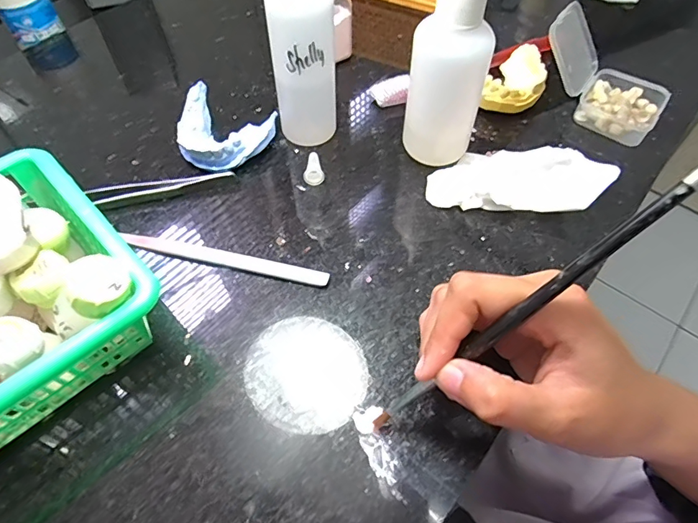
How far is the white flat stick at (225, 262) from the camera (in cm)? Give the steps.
Endpoints: (120, 237), (329, 282)
Physical size ≈ 12.9 cm
Size in the image = √((329 - 120)² + (282 - 237)²) = 214 px
Focal length ≈ 460 px
Distance from the camera = focal length · physical size / size in the image = 460 · 12.9 / 214 = 27.7 cm
